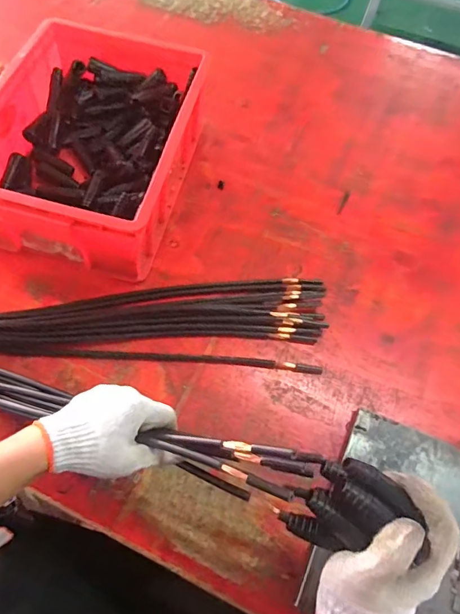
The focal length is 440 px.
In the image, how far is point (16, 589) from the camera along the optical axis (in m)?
0.541

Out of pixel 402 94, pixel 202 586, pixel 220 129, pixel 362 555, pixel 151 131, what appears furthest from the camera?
pixel 402 94

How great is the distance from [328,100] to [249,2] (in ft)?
1.268

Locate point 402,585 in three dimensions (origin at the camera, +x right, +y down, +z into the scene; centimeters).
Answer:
(13.6, 22.2, 36.6)

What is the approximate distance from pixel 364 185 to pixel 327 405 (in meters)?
0.423

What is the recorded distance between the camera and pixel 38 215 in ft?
1.837

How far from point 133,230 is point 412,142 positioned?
62.8 cm

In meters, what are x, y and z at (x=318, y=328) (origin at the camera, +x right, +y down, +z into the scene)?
(0.132, 0.033, 0.680)

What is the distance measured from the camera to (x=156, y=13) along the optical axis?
39.96 inches

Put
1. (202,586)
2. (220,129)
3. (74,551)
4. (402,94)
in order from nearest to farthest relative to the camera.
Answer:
(202,586)
(74,551)
(220,129)
(402,94)

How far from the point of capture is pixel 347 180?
0.824m

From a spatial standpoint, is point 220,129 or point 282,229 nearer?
point 282,229

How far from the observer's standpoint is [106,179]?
694 millimetres

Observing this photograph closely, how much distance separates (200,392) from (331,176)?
473mm

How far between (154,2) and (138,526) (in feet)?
3.660

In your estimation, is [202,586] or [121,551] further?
[121,551]

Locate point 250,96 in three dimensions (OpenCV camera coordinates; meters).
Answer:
(0.040, -0.430, 0.905)

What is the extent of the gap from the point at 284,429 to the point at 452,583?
0.248 meters

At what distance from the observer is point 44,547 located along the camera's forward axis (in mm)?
575

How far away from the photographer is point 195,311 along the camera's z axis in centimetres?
66.3

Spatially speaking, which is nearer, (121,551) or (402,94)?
(121,551)

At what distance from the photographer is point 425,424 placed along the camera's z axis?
25.13 inches

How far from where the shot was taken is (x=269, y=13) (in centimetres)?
107.1
